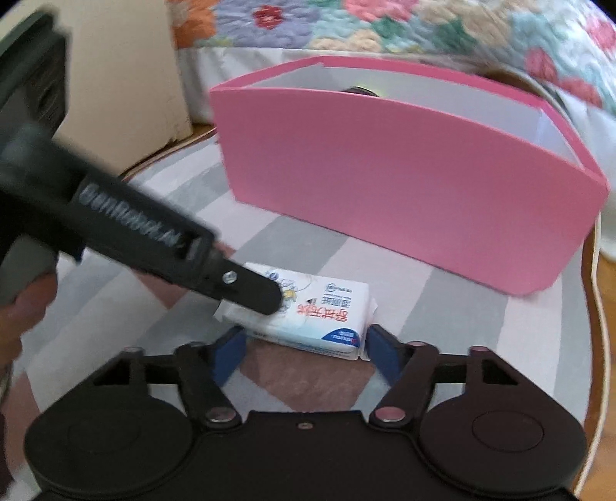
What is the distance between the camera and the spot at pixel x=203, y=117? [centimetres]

41.9 centimeters

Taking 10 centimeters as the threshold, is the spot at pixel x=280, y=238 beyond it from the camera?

yep

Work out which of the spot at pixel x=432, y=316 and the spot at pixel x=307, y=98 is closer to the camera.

the spot at pixel x=307, y=98

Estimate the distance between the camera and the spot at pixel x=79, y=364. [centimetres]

15.7 centimeters

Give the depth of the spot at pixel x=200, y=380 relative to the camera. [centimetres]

7.1 centimeters

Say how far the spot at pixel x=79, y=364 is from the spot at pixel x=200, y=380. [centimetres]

17.1 centimeters

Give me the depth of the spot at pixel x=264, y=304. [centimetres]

14.0 centimeters

